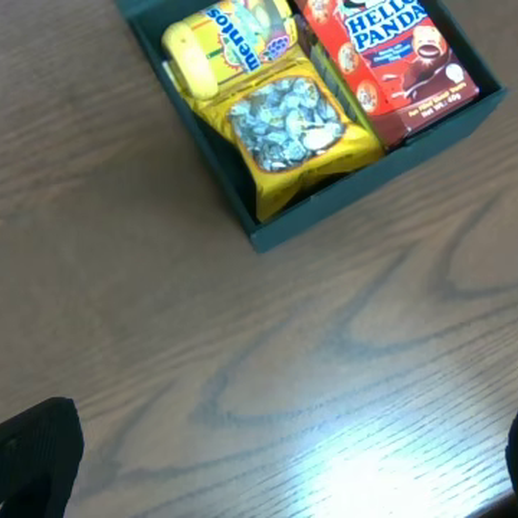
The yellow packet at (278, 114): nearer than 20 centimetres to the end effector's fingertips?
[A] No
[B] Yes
[A] No
